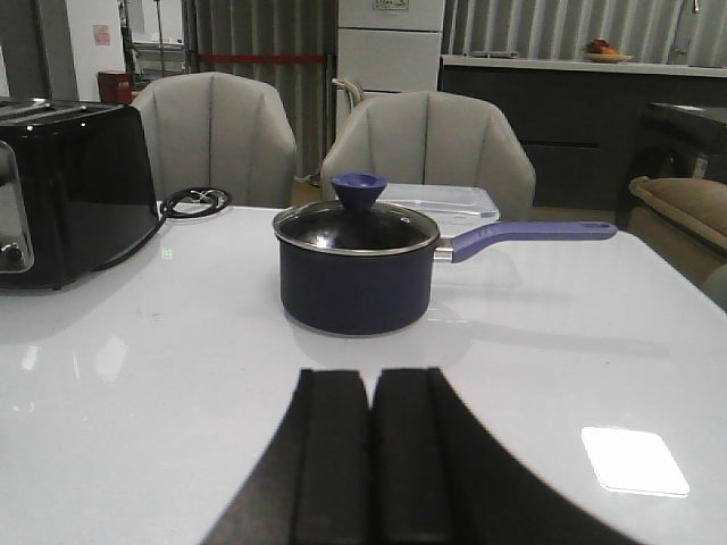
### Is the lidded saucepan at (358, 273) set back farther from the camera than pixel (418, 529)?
yes

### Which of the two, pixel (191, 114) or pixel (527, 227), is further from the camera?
pixel (191, 114)

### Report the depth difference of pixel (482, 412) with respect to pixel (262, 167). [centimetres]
-105.3cm

